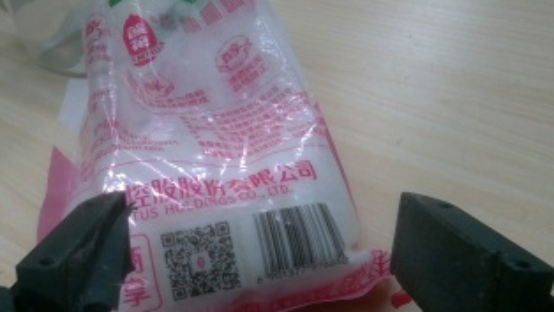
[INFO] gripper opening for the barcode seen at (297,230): 26 mm
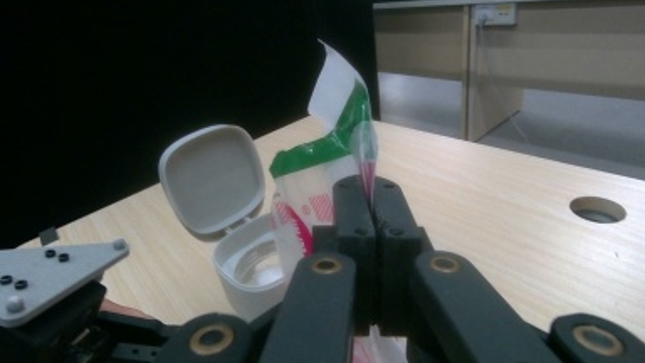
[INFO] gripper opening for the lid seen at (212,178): 73 mm
